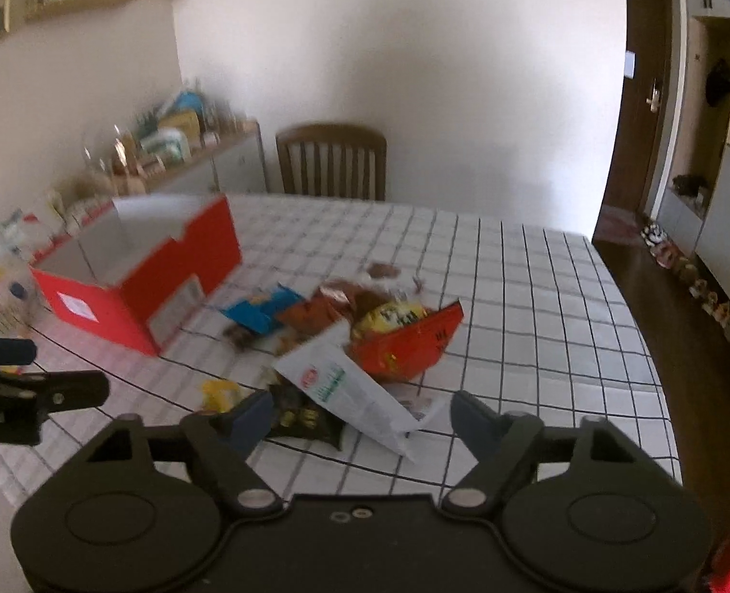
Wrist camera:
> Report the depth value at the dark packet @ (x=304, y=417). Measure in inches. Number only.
10.4
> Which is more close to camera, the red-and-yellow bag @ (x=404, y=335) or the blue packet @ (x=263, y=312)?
red-and-yellow bag
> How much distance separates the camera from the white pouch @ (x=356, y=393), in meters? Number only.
0.254
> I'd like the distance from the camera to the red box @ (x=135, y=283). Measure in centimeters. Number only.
30.7
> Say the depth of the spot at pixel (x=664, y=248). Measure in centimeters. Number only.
181.4
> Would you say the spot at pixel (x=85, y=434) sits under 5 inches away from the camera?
No.
